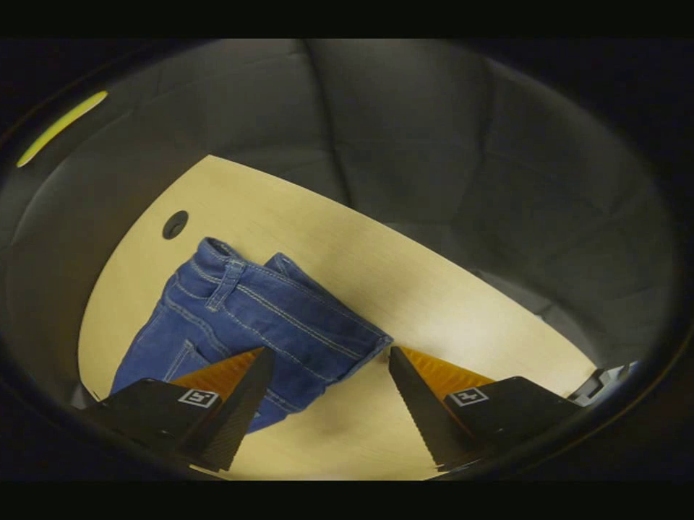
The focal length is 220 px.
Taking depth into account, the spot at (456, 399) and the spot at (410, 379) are 4.2 cm apart.
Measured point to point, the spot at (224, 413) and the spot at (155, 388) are 3.7 cm apart.
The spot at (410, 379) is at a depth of 10.4 cm.
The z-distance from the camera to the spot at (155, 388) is 4.7 cm.
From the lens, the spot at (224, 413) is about 5.3 cm away.
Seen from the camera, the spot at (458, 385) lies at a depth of 8.1 cm.
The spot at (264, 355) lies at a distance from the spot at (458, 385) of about 12.7 cm.
